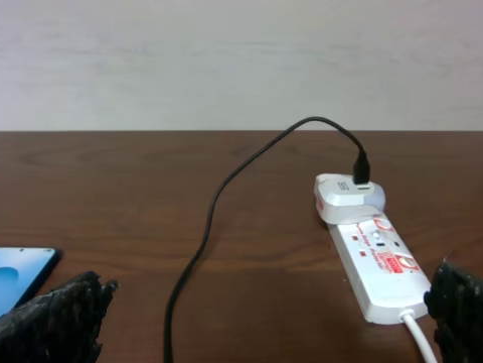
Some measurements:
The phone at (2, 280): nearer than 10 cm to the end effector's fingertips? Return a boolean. false
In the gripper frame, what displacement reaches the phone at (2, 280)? left 23.2 cm, down 13.3 cm, forward 15.5 cm
